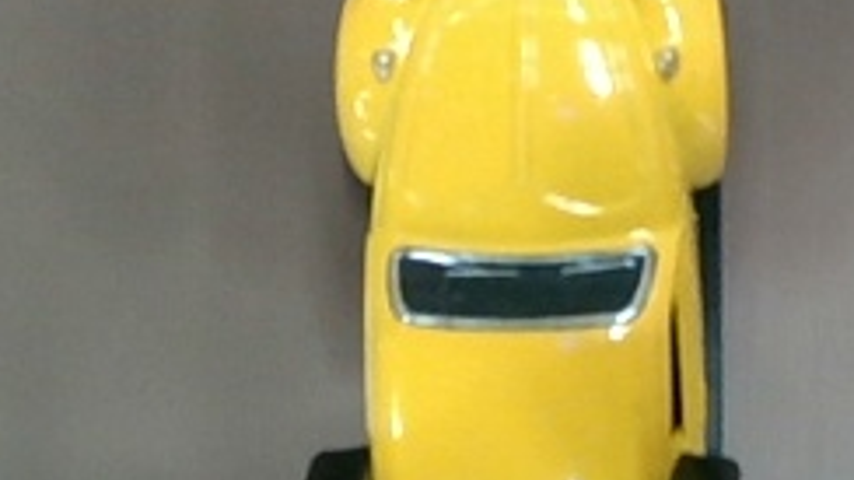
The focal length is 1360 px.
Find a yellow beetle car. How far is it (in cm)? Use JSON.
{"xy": [530, 355], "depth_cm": 14.4}
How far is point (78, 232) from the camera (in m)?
0.177
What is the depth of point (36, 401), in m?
0.181
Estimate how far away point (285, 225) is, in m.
0.176
